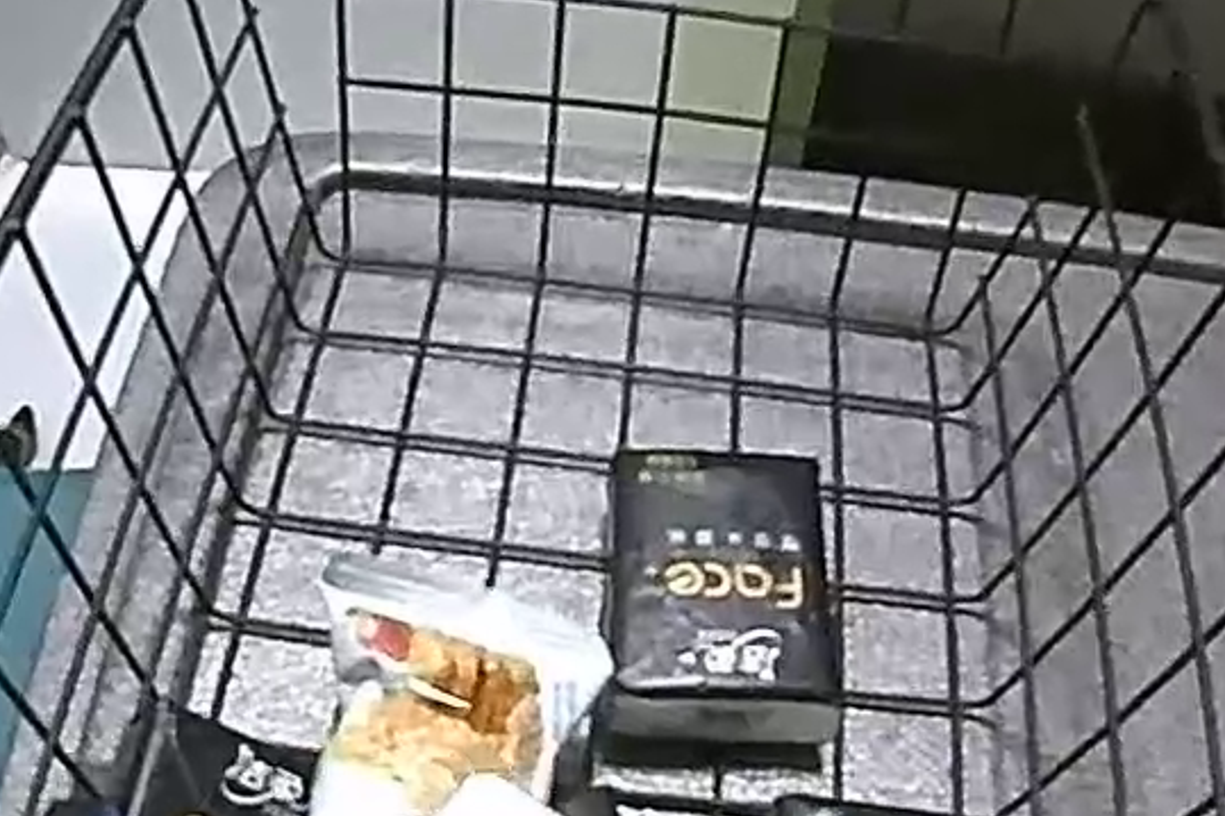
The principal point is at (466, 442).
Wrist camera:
Roughly where is the black snack bar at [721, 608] relative to the camera, in m? Use x right, y down, z forward for the axes and give x, y, z.

0.053, 0.028, 0.274

